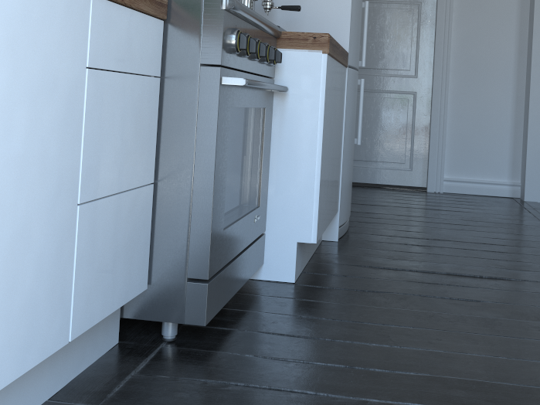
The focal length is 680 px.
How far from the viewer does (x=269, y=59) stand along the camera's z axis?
2142 mm

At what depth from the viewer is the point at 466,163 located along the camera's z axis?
205 inches

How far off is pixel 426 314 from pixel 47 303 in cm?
124

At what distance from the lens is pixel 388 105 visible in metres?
5.32

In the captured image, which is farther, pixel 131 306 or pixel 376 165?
pixel 376 165

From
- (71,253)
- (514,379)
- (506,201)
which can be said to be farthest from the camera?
(506,201)

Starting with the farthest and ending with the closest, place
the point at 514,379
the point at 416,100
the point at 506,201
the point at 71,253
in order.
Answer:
the point at 416,100 > the point at 506,201 > the point at 514,379 > the point at 71,253

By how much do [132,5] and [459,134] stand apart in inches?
162

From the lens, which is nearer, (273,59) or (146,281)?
(146,281)

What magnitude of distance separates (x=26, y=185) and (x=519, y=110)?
15.1 ft

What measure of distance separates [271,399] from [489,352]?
0.66 m

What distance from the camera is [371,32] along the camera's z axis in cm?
527

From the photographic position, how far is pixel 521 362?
178 centimetres

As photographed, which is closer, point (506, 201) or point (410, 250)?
point (410, 250)

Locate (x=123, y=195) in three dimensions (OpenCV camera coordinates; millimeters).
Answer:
(-326, -19, 1568)

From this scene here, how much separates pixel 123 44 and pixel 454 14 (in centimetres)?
416

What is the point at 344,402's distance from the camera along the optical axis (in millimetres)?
1520

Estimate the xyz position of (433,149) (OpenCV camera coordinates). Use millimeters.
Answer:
(1265, -404, 5221)

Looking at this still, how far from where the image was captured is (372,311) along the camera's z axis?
7.08 feet

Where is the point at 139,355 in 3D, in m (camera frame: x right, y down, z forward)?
(-0.31, 0.36, 1.73)

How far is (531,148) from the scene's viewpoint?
16.1 feet

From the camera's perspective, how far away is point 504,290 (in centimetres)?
246

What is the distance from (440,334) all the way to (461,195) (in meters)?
3.37
